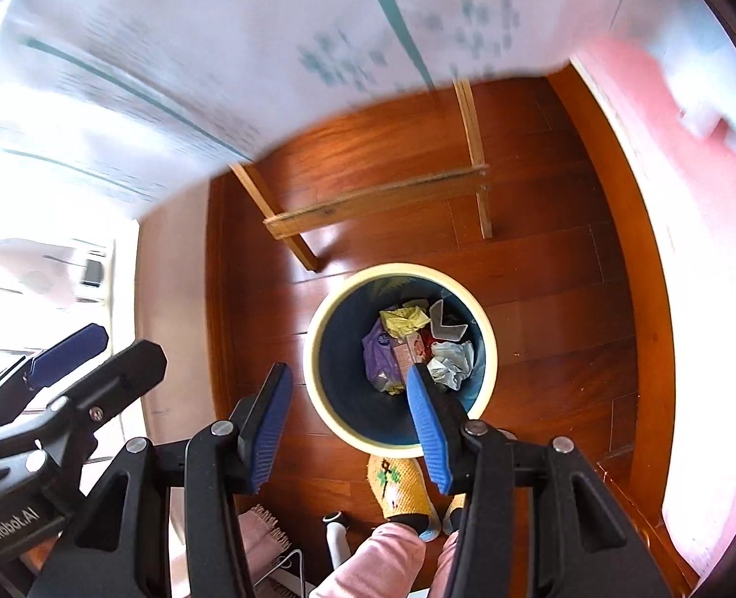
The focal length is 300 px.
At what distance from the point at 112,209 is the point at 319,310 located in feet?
0.927

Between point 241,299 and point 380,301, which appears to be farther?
point 241,299

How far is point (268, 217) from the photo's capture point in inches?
22.04

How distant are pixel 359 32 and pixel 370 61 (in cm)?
1.6

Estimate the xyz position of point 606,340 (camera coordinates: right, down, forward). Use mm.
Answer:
(484, 88, 470)

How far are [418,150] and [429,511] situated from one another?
0.802m

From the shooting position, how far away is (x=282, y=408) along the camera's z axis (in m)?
0.105

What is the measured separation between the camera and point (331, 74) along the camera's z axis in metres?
0.097

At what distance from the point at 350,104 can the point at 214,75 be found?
0.063 meters

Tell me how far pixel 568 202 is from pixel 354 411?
0.583m

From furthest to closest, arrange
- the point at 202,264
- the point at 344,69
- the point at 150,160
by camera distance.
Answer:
1. the point at 202,264
2. the point at 150,160
3. the point at 344,69

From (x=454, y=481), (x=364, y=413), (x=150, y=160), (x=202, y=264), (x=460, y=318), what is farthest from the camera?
(x=202, y=264)

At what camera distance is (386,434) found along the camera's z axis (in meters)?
0.402

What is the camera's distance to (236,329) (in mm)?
769

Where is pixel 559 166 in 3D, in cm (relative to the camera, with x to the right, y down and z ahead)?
(42.8, -28.5, 52.5)

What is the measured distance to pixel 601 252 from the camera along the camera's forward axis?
1.590ft

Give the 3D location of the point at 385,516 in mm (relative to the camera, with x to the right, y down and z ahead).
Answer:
(42, 440, 499)

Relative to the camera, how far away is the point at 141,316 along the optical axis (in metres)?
0.499

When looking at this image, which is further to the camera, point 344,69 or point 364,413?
point 364,413

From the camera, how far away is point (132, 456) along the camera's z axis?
0.058m

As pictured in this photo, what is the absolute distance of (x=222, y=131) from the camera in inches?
4.74

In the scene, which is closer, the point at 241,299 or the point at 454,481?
the point at 454,481

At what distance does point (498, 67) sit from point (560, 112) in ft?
2.288
